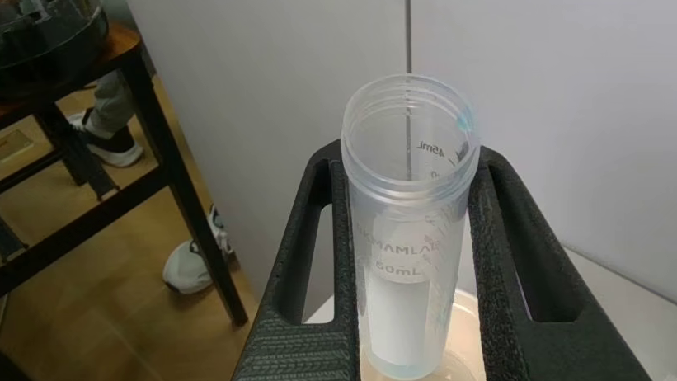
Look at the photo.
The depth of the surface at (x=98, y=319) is 1357 millimeters.
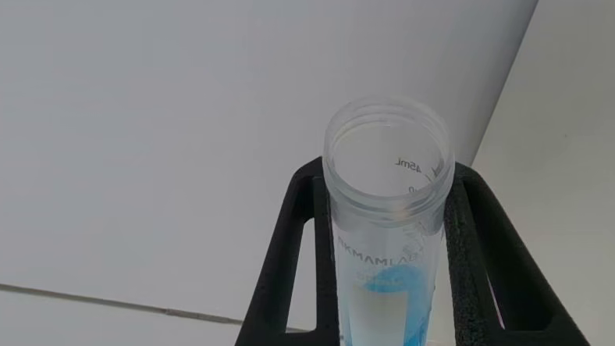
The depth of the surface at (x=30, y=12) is 288 millimeters.
